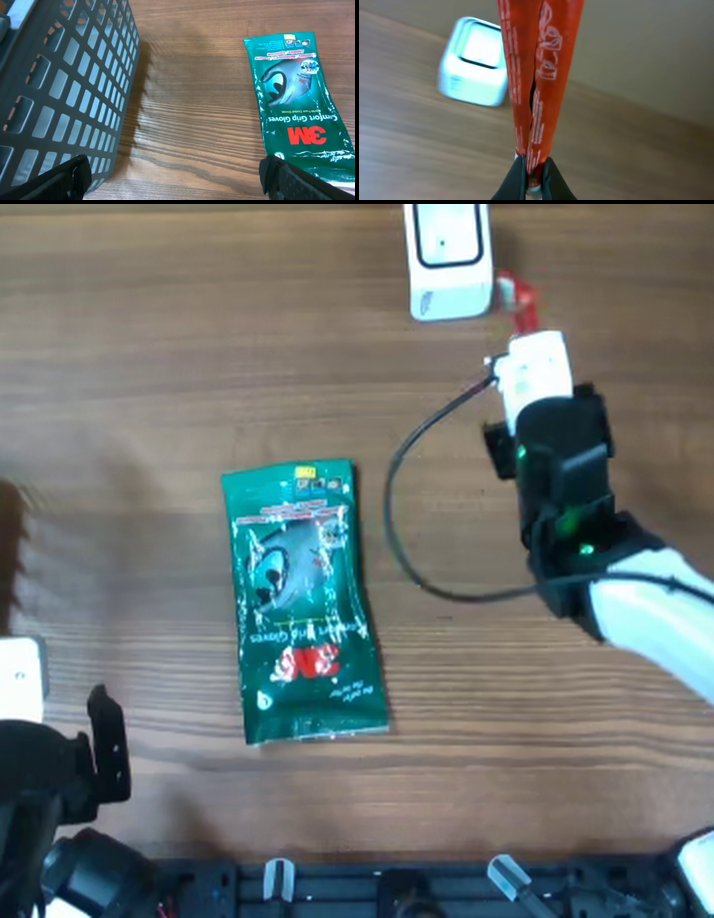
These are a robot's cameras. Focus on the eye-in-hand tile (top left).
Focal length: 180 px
you're the gripper. is the green glove packet at 299,111 less than 7.9 in from your fingertips?
=> Nope
Is the grey basket at 61,83 sitting left or right of the fingertips?
=> Left
Find how much the grey basket at 61,83 is above or below the end effector axis, per the wrist camera. [inches]
=> 0.4 in up
Along the gripper's pointing direction, would the grey basket at 61,83 lie beyond a 2 in advance?
=> Yep
